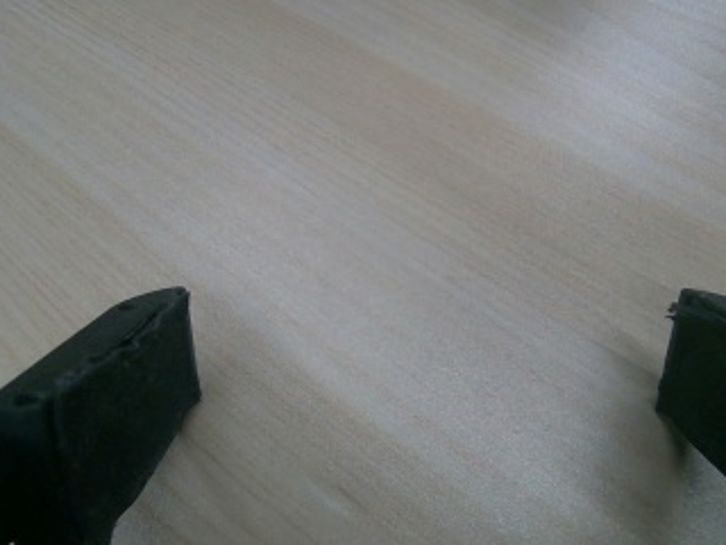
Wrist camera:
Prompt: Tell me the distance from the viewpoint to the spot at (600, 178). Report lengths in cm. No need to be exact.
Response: 12

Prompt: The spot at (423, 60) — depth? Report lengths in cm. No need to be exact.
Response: 14

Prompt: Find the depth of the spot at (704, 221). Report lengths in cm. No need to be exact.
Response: 11

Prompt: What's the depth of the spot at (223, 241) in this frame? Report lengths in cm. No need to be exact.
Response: 11

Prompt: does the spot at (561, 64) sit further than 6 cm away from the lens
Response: Yes

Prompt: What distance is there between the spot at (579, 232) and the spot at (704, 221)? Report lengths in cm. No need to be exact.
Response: 3

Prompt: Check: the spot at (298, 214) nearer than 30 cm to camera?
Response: Yes

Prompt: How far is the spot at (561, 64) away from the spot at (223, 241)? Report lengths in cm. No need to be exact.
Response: 11

